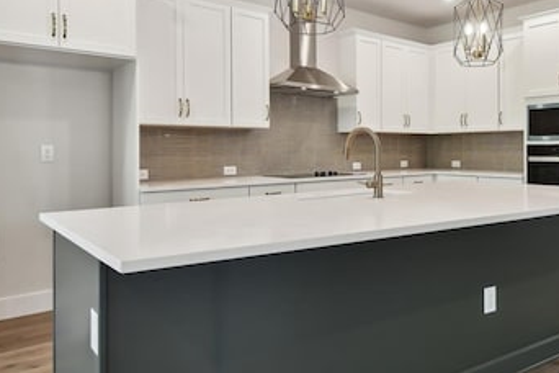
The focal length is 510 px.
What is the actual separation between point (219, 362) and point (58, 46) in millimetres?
2465

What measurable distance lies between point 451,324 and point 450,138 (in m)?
4.14

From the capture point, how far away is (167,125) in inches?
157

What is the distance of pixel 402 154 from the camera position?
6.06m

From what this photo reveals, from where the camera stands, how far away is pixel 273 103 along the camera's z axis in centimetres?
496

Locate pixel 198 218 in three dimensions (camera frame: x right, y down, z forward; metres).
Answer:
(-0.29, 0.11, 2.01)

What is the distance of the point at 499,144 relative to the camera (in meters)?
5.40

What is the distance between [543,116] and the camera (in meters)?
4.28

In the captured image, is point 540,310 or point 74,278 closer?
point 74,278

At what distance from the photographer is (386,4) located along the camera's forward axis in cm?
531

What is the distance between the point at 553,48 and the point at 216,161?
3.21 meters

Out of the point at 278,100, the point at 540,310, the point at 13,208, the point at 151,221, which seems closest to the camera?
the point at 151,221

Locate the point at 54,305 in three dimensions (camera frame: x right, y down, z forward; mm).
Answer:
(-865, 456, 2280)

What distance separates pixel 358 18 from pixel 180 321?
4677mm

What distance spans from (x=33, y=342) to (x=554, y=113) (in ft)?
13.9

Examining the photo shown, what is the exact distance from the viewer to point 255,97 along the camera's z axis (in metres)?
4.37

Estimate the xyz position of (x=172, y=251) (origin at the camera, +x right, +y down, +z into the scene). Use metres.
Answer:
(-0.26, 0.16, 1.39)

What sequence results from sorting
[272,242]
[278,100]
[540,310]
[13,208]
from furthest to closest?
[278,100] → [13,208] → [540,310] → [272,242]

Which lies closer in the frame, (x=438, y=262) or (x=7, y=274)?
(x=438, y=262)

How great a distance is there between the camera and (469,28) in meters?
2.75

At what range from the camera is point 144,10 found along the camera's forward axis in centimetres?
381

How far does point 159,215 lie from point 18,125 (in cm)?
228

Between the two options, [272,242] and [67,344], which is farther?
[67,344]
